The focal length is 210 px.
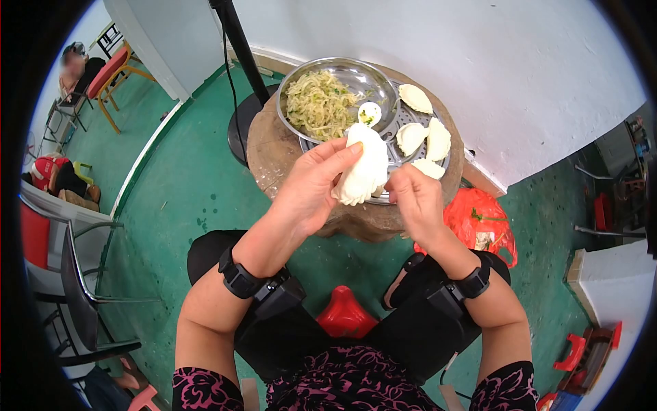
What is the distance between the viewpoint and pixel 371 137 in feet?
0.696

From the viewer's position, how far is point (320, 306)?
0.659m

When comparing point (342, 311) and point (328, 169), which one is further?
point (342, 311)

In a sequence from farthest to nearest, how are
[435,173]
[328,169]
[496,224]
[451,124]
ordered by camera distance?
[496,224], [451,124], [435,173], [328,169]

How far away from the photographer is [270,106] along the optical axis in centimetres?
38.1

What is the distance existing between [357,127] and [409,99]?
0.830 ft

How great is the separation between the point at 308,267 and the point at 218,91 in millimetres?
963

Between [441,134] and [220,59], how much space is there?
3.641 ft

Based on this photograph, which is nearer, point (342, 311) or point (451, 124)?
point (451, 124)

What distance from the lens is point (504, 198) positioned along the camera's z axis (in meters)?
0.802

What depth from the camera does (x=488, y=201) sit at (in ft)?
2.202

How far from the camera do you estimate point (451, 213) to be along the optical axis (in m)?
0.680

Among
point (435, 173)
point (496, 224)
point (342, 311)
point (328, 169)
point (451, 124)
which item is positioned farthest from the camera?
point (496, 224)

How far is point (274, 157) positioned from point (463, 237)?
617mm

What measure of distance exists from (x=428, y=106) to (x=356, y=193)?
0.314 m

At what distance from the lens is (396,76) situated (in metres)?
0.435

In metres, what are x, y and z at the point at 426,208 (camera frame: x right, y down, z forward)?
(0.090, 0.001, 0.213)

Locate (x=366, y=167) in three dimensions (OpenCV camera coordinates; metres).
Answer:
(0.025, -0.040, 0.208)

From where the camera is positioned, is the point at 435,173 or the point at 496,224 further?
the point at 496,224

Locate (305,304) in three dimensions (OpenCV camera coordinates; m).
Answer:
(-0.126, 0.333, 0.664)

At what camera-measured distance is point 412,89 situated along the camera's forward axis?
0.390 meters

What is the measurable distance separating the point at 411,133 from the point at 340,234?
444 mm

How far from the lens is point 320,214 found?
0.218 meters
